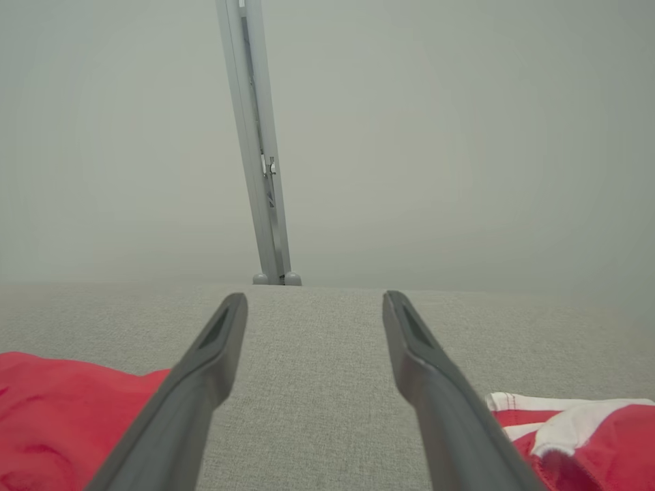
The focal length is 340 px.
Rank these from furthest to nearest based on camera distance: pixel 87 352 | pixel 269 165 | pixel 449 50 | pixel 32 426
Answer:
pixel 269 165
pixel 449 50
pixel 87 352
pixel 32 426

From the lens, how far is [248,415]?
25.5 cm

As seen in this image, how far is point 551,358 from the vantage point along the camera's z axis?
1.047 ft

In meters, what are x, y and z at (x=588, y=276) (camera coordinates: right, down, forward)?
(0.501, 0.060, 0.657)

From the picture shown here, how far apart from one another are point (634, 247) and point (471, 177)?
1.061ft

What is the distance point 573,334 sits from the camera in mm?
357

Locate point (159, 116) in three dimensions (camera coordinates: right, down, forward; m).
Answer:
(-0.344, -0.262, 0.685)

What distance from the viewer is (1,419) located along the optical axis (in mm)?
225

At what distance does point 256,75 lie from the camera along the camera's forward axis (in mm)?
639

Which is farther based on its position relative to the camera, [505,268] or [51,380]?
[505,268]

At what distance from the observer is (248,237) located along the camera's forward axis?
0.757 m

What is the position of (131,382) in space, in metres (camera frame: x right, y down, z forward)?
(-0.162, 0.113, 0.260)

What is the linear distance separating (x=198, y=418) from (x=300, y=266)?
0.709 m

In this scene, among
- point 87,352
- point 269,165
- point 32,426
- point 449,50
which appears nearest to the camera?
point 32,426

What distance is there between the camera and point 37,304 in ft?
1.511

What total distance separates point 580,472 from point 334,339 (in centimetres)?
21.7

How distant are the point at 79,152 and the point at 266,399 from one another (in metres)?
0.778

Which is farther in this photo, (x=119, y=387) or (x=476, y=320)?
(x=476, y=320)

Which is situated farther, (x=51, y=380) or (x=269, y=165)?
(x=269, y=165)

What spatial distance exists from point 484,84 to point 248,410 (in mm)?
600

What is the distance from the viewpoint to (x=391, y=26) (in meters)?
0.572

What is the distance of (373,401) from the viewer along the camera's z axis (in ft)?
0.883

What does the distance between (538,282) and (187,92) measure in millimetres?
785
